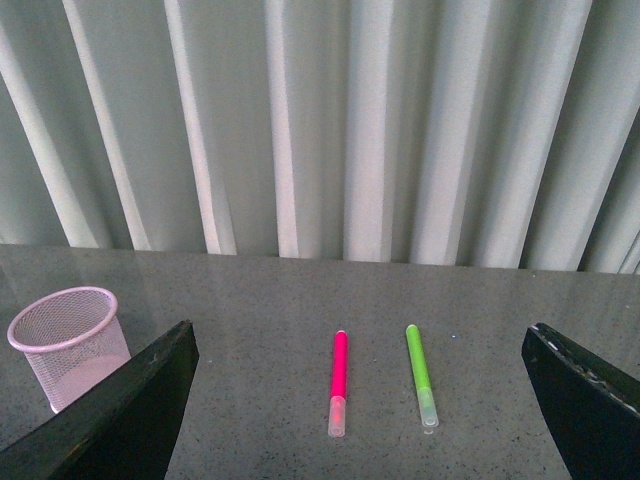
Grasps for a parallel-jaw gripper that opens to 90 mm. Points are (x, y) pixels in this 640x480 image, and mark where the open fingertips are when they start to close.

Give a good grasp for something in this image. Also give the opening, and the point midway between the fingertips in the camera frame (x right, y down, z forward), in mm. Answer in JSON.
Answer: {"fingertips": [[324, 366], [356, 368]], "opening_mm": 36, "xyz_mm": [23, 137, 445]}

